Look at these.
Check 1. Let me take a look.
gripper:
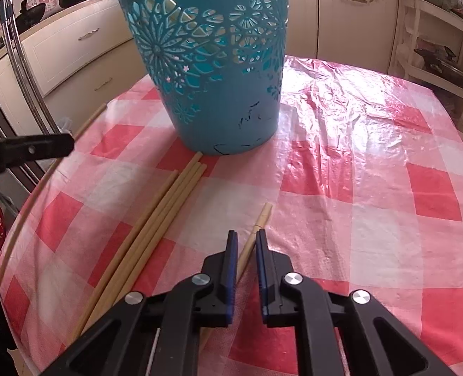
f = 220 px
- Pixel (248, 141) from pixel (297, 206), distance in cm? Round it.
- ~7 cm.
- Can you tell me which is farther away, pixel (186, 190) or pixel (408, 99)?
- Pixel (408, 99).
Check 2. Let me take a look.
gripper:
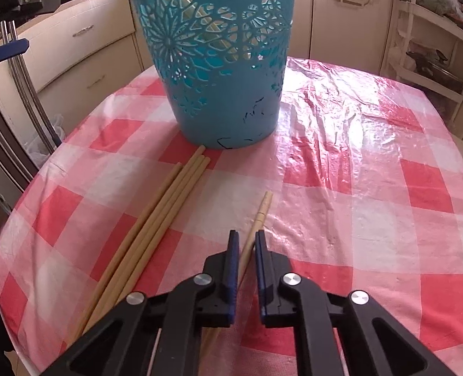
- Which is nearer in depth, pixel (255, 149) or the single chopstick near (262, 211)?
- The single chopstick near (262, 211).
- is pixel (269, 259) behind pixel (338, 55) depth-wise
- No.
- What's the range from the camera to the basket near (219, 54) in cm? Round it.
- ~11 cm.
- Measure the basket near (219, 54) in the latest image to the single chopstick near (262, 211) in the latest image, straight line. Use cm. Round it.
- ~10 cm.
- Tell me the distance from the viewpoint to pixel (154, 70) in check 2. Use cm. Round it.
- ~33 cm.
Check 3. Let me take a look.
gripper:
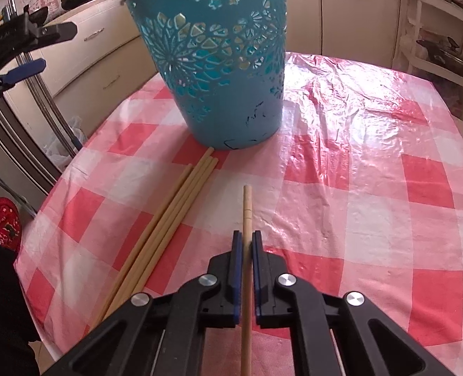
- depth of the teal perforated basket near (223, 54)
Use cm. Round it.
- ~12 cm.
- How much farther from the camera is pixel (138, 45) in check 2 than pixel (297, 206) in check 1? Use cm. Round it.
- 99 cm.
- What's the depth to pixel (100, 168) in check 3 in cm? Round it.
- ~23 cm.
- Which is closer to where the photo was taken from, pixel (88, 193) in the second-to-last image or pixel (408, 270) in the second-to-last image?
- Pixel (408, 270) in the second-to-last image.
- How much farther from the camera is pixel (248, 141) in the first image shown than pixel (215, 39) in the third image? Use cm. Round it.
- 6 cm.
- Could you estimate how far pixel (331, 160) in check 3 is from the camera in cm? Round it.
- ~17 cm.
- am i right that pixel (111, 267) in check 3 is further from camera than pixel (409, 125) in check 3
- No.
